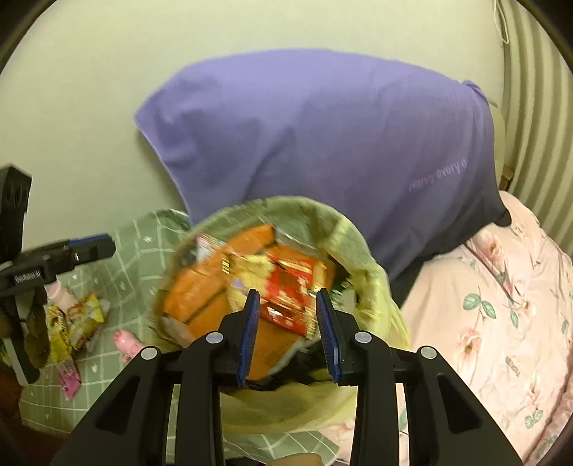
### how far away is the spot at pixel (213, 74) from the camera in this shot
[m] Answer in JSON.
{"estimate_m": 0.244}

### What's the camera depth reading for the spot at pixel (245, 171)? [m] Answer in JSON.
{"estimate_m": 0.282}

### Give me the range from the camera to the spot at pixel (186, 99). [m] Answer in JSON.
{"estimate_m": 0.247}

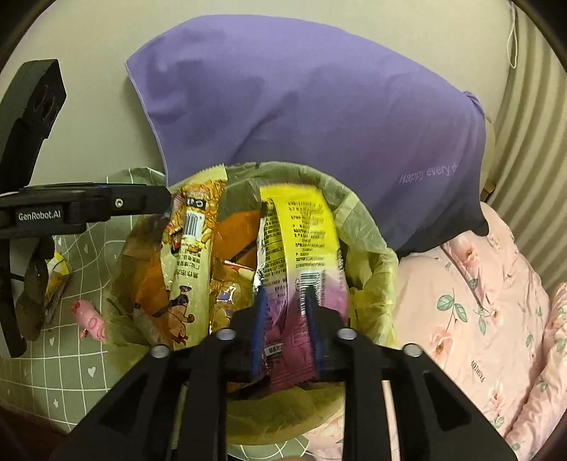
### how far away is the spot at pixel (380, 325) from the camera in this shot
[m] Answer in JSON.
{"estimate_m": 0.107}

### What's the camera depth reading for the spot at pixel (420, 287)? [m] Answer in JSON.
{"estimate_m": 0.451}

### Give me the range from the camera to the spot at pixel (452, 142). [m] Answer in JSON.
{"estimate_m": 0.416}

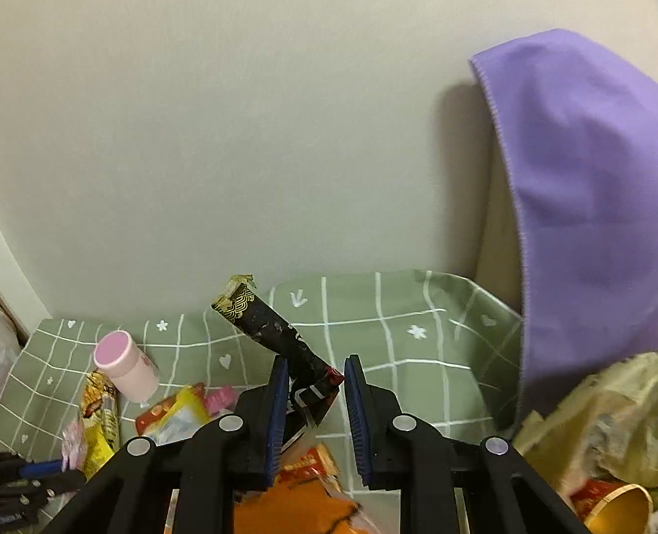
### how far away is the spot at pixel (552, 240) from the camera in this shot
[m] Answer in JSON.
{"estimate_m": 0.184}

### What's the camera depth reading for the spot at pixel (483, 406)? [m] Answer in JSON.
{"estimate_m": 0.226}

### Give me the range from the camera to the spot at pixel (66, 248). [m] Answer in JSON.
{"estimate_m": 0.272}

